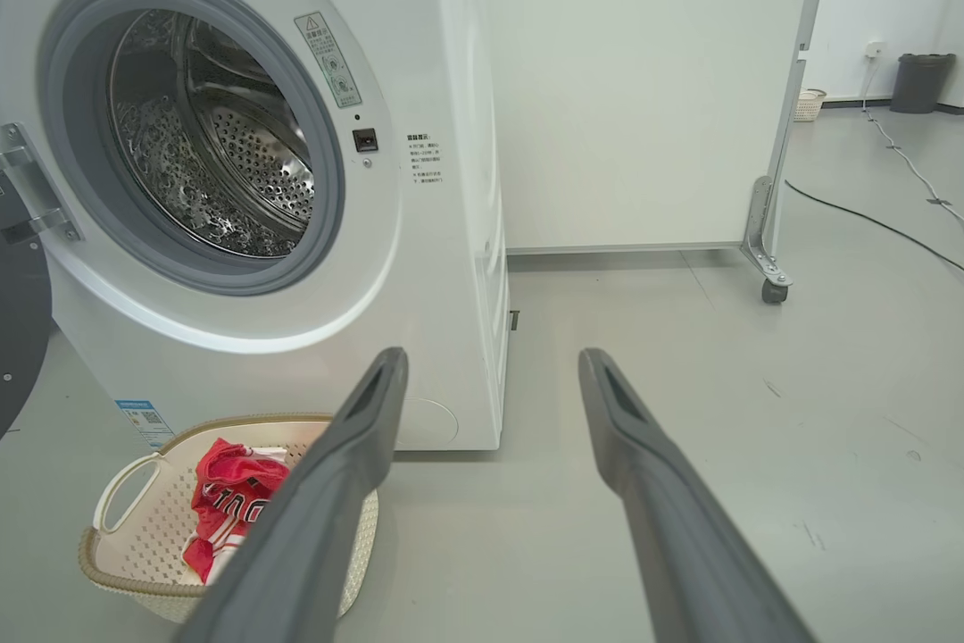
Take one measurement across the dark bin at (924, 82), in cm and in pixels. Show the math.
True size ≈ 26.3 cm
Edge pixels: (896, 77), (943, 86)
Size in pixels = √((943 − 896)² + (86 − 77)²) = 48 px
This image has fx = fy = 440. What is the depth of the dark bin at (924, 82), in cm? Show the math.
Depth = focal length × true size / size in pixels = 440 × 26.3 / 48 = 241.1 cm
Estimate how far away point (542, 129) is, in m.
0.94
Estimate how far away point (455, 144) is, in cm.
40.0
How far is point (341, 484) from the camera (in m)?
0.07
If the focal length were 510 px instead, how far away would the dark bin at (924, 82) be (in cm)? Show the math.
Depth = focal length × true size / size in pixels = 510 × 26.3 / 48 = 279.4 cm
